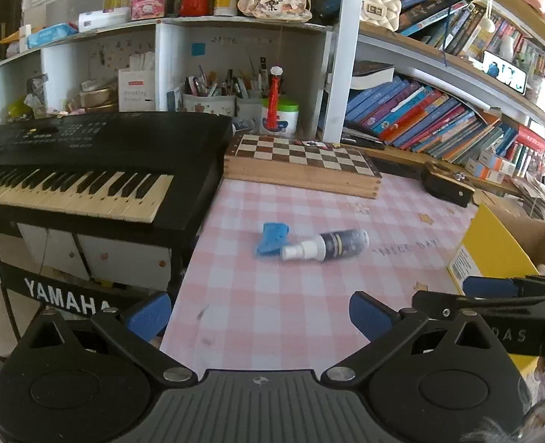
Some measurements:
Point (231, 139) is at a depth of 22 inches.
The spray bottle @ (328, 245) is at a depth of 13 inches.
The keyboard @ (83, 166) is at a depth of 17 inches.
Point (286, 319) is at a depth of 10 inches.
Point (343, 274) is at a depth of 13 inches.
